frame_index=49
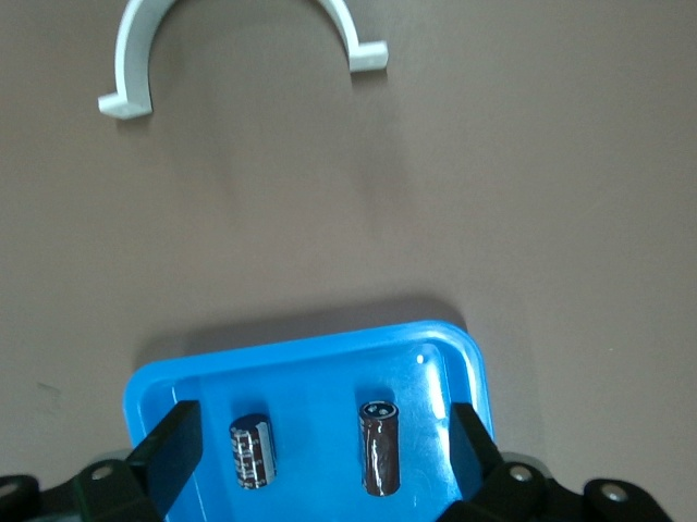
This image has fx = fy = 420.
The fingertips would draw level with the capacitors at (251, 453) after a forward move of 13.6 cm.
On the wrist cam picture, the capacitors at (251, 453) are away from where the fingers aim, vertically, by 8.7 cm down.
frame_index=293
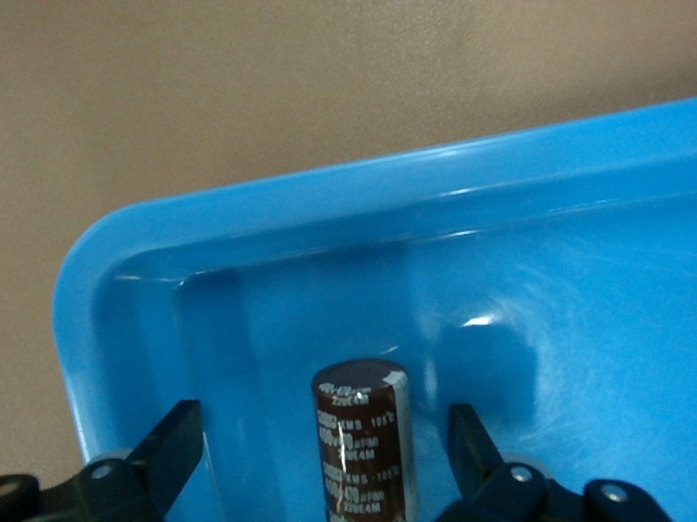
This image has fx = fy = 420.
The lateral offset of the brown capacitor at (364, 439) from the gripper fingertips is 1.4 cm to the right.
